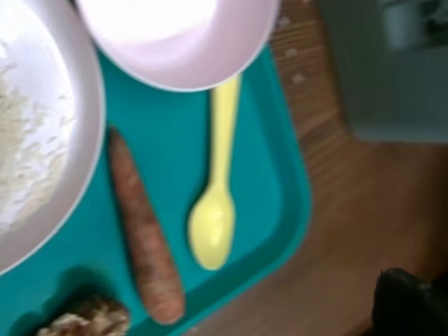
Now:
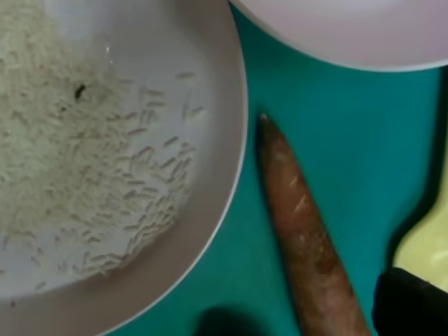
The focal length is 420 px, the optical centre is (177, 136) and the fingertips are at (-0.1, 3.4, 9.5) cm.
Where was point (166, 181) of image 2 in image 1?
[47, 167]
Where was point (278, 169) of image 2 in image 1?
[120, 156]
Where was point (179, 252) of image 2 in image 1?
[52, 215]
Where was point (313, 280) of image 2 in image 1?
[141, 229]
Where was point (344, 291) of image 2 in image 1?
[160, 237]
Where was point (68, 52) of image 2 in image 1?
out of view
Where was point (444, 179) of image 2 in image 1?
[212, 168]
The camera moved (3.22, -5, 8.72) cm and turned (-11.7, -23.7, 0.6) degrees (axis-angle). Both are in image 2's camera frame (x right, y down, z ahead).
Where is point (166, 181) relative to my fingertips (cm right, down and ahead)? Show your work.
Same point in image 1: (47, 167)
Lens distortion: small
Corrected for the turn = (47, 167) rotated by (11.7, 23.7, -0.6) degrees = (225, 81)
Disparity in y = 81 - 181 = -100 px
Pixels from centre = 81 - 136 = -55 px
Depth = (focal length × move down - pixels from centre × move ahead) / disparity = (420 × (-5) - (-55) × 8.72) / (-100) = (-2100 - (-479.6)) / (-100) = -1620.4 / (-100) = 16.2 cm
Right of the camera = (x - centre x) × depth / focal length = (166 - 177) × 16.2 / 420 = -0.4 cm
Down from the camera = (y - centre y) × depth / focal length = (181 - 136) × 16.2 / 420 = 1.7 cm
Offset = (right, down, depth) - fingertips = (-0.4, 1.7, 16.2) - (-0.1, 3.4, 9.5) = (-0.3, -1.7, 6.7) cm
Between the fingers? no
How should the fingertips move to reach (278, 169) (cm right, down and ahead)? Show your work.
Same point in image 1: (120, 156)
Lens distortion: small
Corrected for the turn = (120, 156) rotated by (11.7, 23.7, -0.6) degrees = (298, 67)
Disparity in y = 67 - 169 = -102 px
Pixels from centre = 67 - 136 = -69 px
Depth = (focal length × move down - pixels from centre × move ahead) / disparity = (420 × (-5) - (-69) × 8.72) / (-102) = (-2100 - (-601.68)) / (-102) = -1498.32 / (-102) = 14.7 cm
Right of the camera = (x - centre x) × depth / focal length = (278 - 177) × 14.7 / 420 = 3.5 cm
Down from the camera = (y - centre y) × depth / focal length = (169 - 136) × 14.7 / 420 = 1.2 cm
Offset = (right, down, depth) - fingertips = (3.5, 1.2, 14.7) - (-0.1, 3.4, 9.5) = (3.6, -2.2, 5.2) cm
Between the fingers? no
